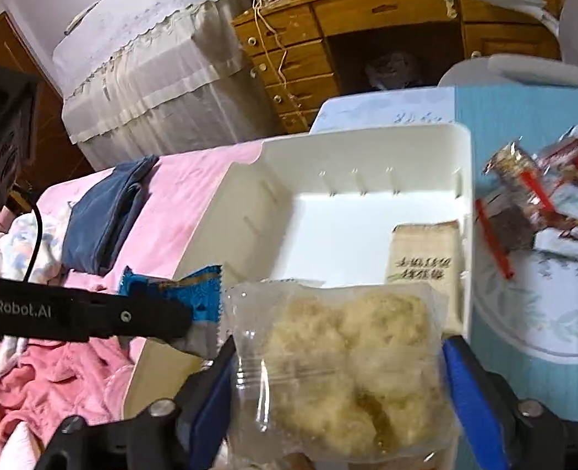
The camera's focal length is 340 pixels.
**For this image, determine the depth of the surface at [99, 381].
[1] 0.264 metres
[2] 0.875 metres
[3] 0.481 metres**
[3] 0.481 metres

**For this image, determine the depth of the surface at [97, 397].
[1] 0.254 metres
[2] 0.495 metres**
[2] 0.495 metres

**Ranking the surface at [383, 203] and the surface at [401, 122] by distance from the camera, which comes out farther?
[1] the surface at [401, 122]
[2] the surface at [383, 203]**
[1] the surface at [401, 122]

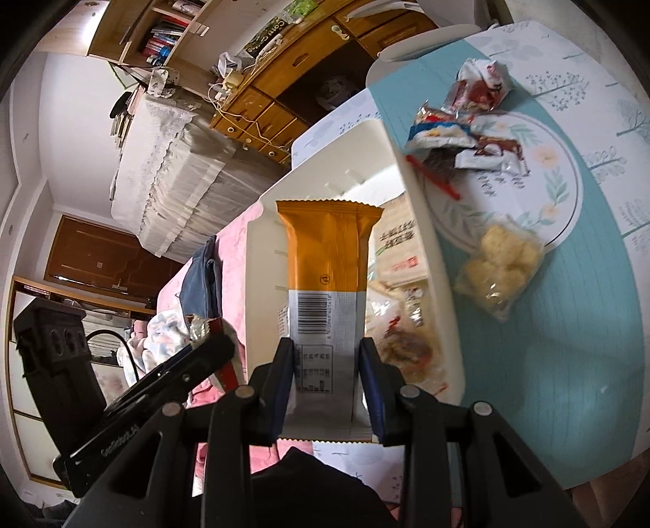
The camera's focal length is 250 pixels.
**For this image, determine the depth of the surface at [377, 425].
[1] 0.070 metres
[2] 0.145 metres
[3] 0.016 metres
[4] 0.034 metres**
[1] 0.070 metres

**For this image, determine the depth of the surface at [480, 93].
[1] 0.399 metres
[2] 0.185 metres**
[2] 0.185 metres

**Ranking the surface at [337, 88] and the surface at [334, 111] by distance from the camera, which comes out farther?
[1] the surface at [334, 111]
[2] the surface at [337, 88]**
[2] the surface at [337, 88]

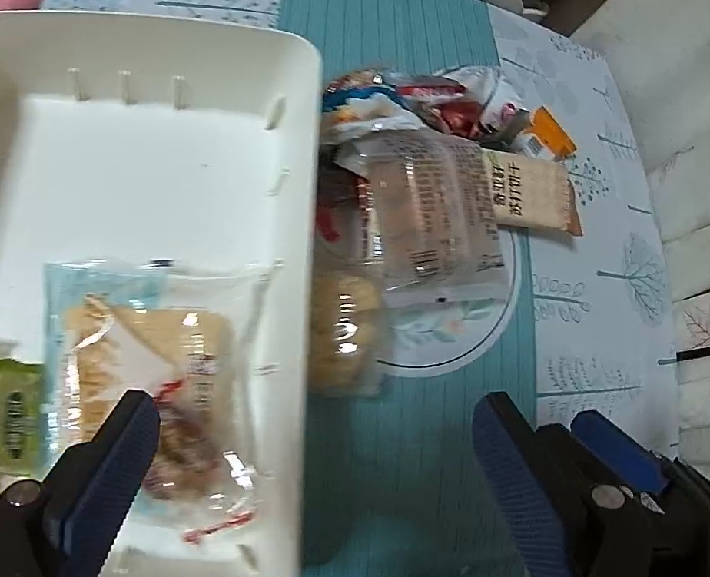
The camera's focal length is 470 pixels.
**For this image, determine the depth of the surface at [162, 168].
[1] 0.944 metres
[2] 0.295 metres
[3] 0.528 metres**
[2] 0.295 metres

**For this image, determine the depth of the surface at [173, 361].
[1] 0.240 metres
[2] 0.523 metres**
[1] 0.240 metres

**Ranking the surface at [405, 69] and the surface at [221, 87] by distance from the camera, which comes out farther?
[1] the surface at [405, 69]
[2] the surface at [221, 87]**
[1] the surface at [405, 69]

